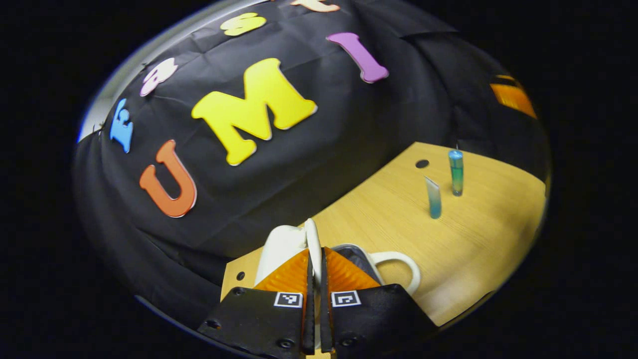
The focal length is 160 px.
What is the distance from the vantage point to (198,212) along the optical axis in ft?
1.612

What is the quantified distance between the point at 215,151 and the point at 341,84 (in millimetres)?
511

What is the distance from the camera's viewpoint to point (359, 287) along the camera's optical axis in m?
0.073

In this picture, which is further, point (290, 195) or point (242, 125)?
point (290, 195)

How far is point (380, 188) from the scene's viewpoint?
1.676 ft

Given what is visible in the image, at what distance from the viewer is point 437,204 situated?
27.1cm

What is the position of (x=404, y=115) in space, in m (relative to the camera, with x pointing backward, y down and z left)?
(-0.579, -0.344, -0.390)

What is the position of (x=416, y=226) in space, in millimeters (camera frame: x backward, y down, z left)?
(-316, 116, -236)

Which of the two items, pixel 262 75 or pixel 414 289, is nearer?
pixel 414 289

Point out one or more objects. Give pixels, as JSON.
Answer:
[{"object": "white suitcase", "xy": [284, 247]}, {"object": "wooden table", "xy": [478, 239]}]

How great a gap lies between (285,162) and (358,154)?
0.877ft

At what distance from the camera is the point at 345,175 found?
23.39 inches

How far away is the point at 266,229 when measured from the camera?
1.928 feet

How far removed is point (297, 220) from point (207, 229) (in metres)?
0.389

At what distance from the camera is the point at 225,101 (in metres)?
0.391

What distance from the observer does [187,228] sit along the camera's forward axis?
0.487 m

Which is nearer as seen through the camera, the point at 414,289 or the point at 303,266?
the point at 303,266

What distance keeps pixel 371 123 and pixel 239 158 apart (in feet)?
1.623
